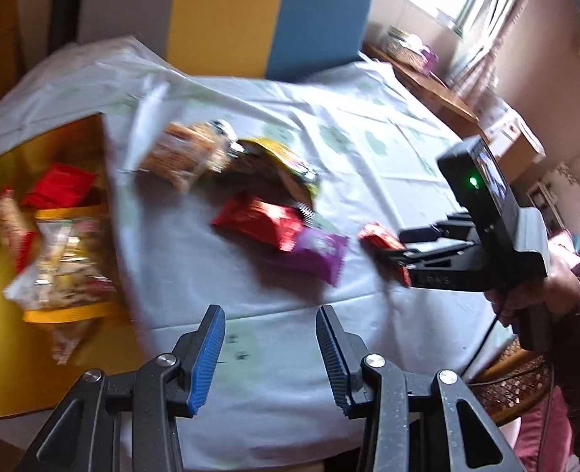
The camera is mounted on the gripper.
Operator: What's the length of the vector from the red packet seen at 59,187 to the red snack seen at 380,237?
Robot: 34.6cm
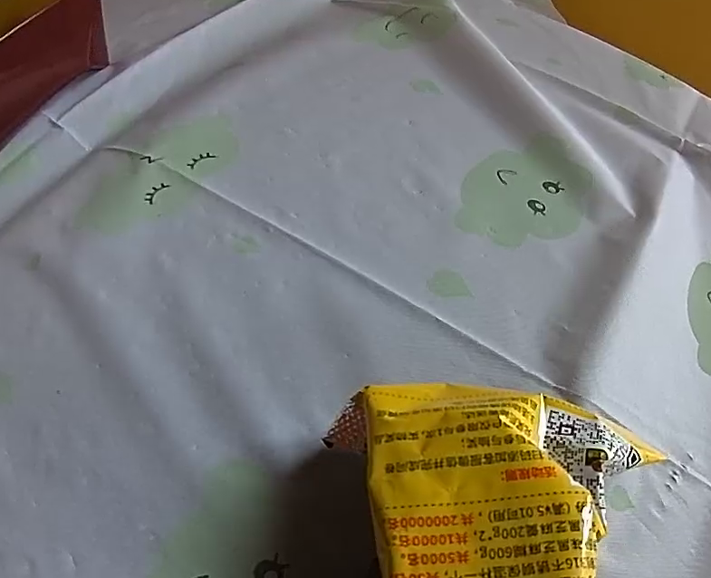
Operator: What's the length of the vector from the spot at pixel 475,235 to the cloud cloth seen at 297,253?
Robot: 5.8cm
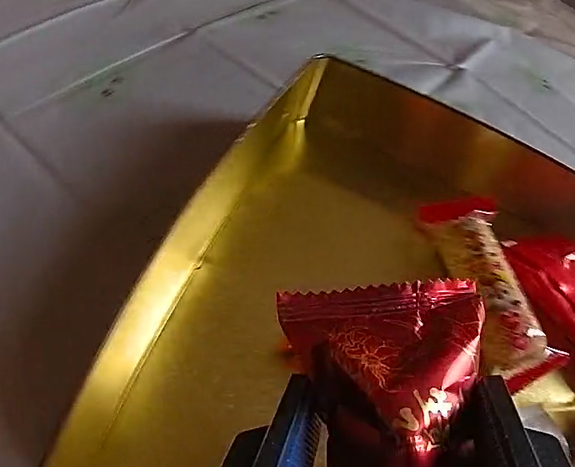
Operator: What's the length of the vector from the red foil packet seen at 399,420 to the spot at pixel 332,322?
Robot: 3.0cm
